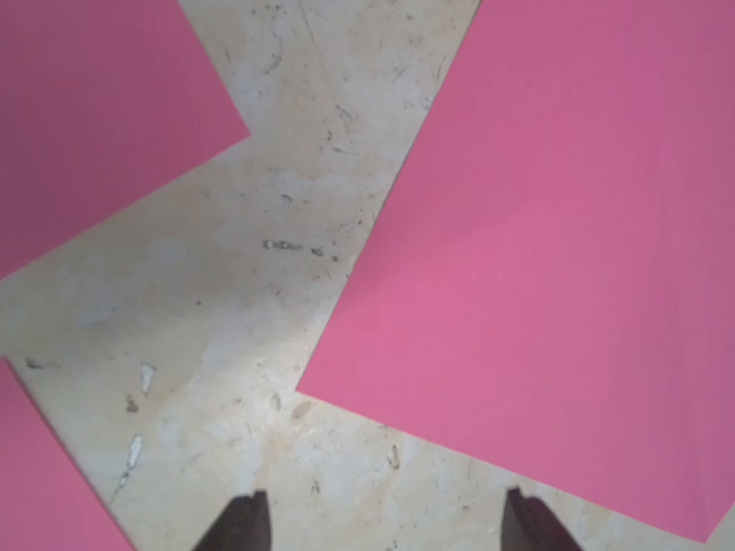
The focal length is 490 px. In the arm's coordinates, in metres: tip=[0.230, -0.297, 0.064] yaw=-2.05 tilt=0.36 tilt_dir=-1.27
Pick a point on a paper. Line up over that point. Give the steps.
Paper: at (688, 127)
Where the gripper would land: (321, 372)
Offset right in the picture ≈ 0.119 m
Offset up in the picture ≈ 0.064 m
Picture right, in the arm's axes = (cos(yaw), sin(yaw)) = (cos(-2.05), sin(-2.05)) = (-0.461, -0.887)
Picture up, in the arm's axes = (-sin(yaw), cos(yaw)) = (0.887, -0.461)
Move = offset right × picture right + offset up × picture up = 0.119 × (-0.461, -0.887) + 0.064 × (0.887, -0.461) = (0.002, -0.135) m
Target = tip + move = (0.230, -0.297) + (0.002, -0.135) = (0.232, -0.432) m
Length of the move = √(0.002² + (-0.135)²) = 0.135 m
Lined up to begin with (within 0.02 m)? 0.135 ≥ 0.02, so no
